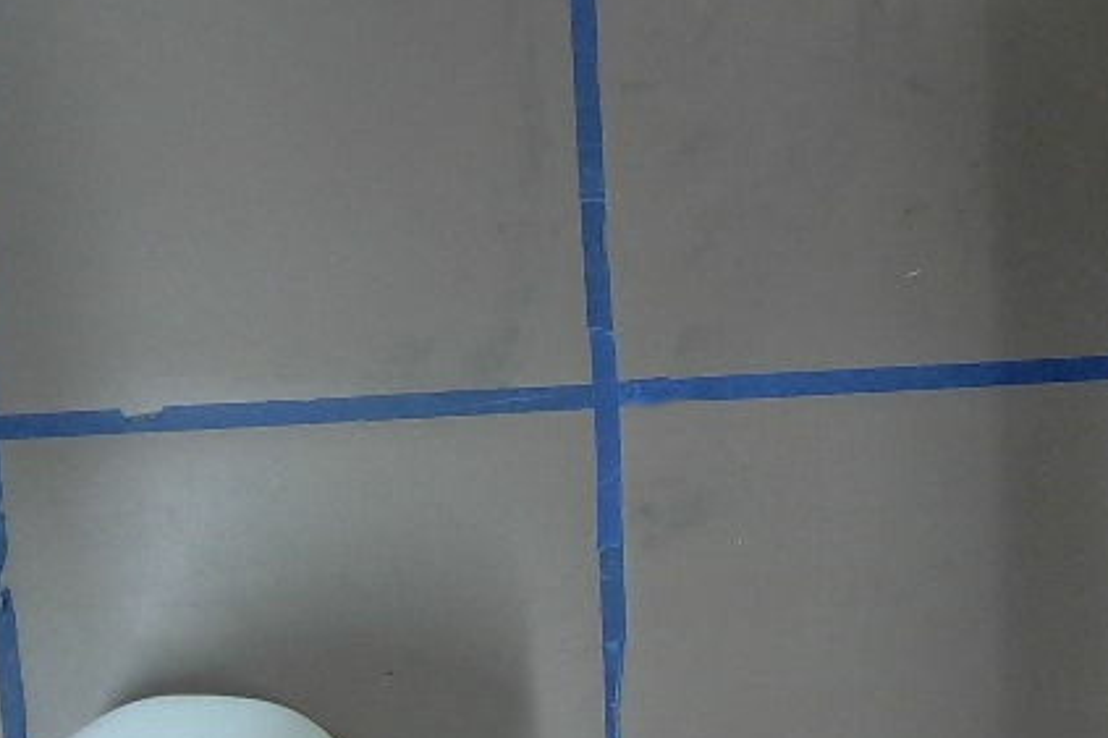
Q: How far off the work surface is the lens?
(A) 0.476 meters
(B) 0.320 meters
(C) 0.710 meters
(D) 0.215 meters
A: A
